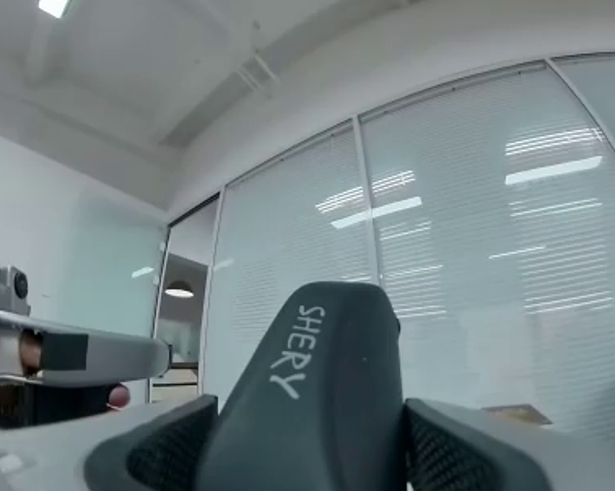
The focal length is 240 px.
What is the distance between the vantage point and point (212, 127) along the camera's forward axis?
2.42 meters

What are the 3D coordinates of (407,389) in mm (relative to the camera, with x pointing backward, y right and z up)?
(-723, 349, -491)

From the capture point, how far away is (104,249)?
171.2cm

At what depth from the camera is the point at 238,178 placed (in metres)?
1.73

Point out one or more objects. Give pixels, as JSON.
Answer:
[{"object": "glasses case", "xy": [301, 475]}]

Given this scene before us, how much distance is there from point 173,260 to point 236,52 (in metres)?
2.03

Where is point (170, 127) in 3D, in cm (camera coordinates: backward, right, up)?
(-234.5, -145.1, 128.8)

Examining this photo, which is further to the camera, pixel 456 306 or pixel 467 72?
pixel 467 72

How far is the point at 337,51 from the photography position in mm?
1745

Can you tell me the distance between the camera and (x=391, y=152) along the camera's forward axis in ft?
3.70

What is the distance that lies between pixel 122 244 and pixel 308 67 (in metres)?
2.16

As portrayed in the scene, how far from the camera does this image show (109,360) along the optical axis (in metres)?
0.10

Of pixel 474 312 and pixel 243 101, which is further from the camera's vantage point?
pixel 243 101

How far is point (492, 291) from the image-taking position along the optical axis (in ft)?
2.28

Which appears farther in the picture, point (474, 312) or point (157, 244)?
point (157, 244)

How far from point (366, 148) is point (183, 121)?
2204 millimetres

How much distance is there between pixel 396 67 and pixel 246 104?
4.625 ft

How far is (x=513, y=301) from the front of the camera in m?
0.64
